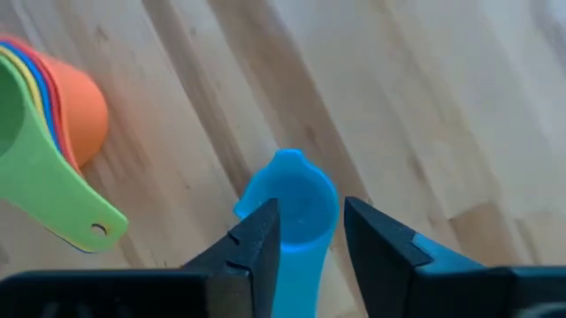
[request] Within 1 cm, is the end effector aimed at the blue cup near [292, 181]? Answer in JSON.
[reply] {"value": false}
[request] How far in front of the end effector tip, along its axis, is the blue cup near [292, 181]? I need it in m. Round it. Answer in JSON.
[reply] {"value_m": 0.08}
